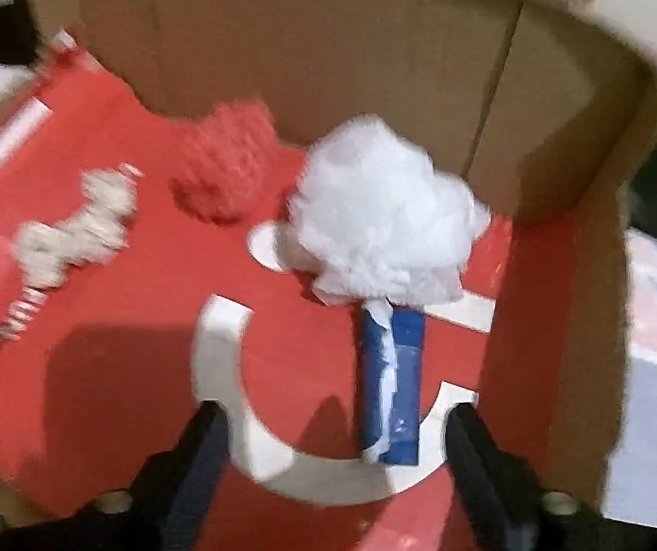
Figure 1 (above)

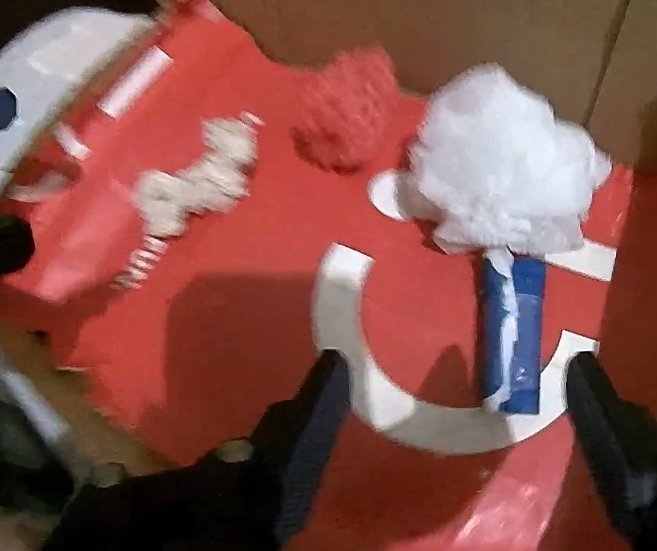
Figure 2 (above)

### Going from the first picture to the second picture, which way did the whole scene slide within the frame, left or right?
Right.

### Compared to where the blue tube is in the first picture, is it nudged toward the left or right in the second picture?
Right.

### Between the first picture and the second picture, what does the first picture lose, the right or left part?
Left.

